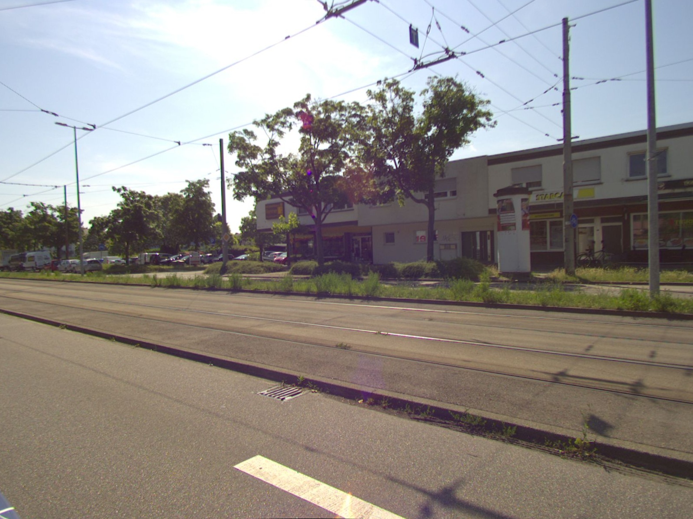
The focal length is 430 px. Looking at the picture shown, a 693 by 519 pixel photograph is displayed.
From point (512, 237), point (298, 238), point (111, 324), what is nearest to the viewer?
point (111, 324)

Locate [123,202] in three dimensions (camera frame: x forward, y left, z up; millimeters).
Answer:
(45703, 24529, 6067)

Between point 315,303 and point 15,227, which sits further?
point 15,227

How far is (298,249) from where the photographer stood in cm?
4210

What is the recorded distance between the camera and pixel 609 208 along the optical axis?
26.1m

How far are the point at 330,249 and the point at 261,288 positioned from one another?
29535mm

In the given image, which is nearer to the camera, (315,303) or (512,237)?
(315,303)

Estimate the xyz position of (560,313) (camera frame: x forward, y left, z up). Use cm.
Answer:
(946, -446, -110)

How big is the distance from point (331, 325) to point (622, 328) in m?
5.09

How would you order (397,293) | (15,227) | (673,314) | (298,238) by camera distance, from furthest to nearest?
(15,227), (298,238), (397,293), (673,314)

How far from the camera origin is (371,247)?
36189mm

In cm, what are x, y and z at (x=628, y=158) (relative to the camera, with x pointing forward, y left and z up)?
(2397, -1478, 517)

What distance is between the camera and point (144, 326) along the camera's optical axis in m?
9.29

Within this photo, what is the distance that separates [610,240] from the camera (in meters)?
26.8

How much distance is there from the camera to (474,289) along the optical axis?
1226 centimetres

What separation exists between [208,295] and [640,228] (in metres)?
27.6

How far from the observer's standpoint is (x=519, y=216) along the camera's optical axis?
66.9 feet

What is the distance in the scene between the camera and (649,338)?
273 inches

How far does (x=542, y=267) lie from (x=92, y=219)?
42.7 m

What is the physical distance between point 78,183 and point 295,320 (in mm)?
25639

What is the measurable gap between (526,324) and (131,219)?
41966 millimetres

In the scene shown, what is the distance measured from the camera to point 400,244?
112ft

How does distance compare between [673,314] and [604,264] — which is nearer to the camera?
[673,314]
